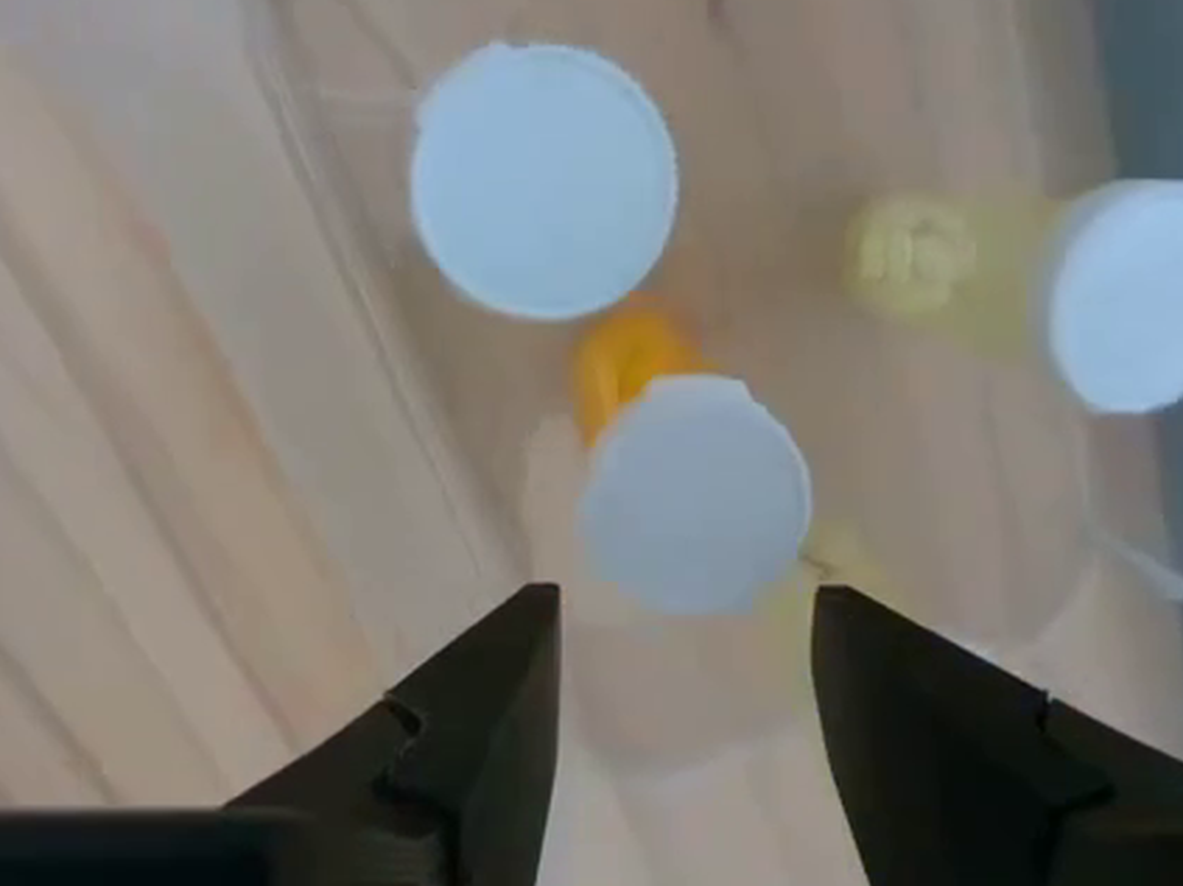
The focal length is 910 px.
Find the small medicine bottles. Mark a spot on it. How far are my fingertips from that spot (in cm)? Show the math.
Where the fingertips would meet: pixel (700, 615), depth ≈ 10.9 cm
Small medicine bottles: pixel (697, 493), depth ≈ 10.3 cm
Ahead = object depth − fingertip depth = 10.3 − 10.9 = -0.6 cm
Right of the fingertips ≈ -0.1 cm
Down from the fingertips ≈ -1.5 cm
Total distance = √(ahead² + right² + down²) = √((-0.6)² + (-0.1)² + (-1.5)²) = 1.6 cm
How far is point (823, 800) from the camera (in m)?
0.201
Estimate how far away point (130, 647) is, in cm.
17.1
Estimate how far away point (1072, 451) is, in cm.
18.4
